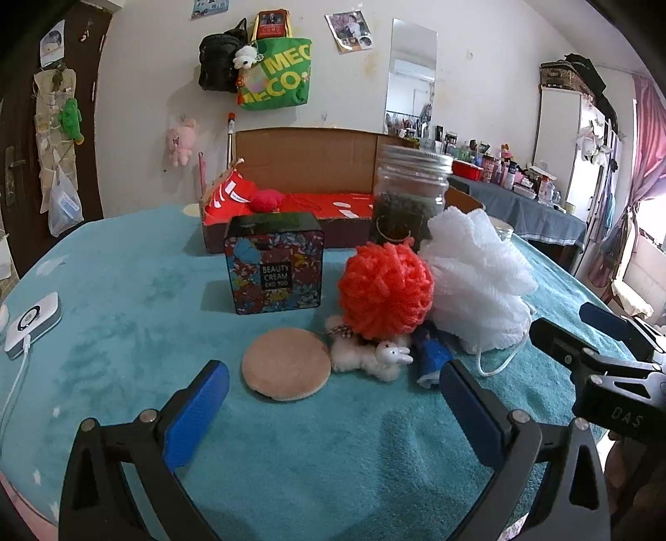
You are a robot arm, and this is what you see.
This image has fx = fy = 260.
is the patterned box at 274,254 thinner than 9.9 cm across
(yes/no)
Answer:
yes
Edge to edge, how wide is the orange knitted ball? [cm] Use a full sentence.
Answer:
The orange knitted ball is roughly 5.4 cm across.
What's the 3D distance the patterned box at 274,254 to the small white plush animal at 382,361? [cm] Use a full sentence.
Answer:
As the crow flies, the patterned box at 274,254 to the small white plush animal at 382,361 is 9.8 cm.
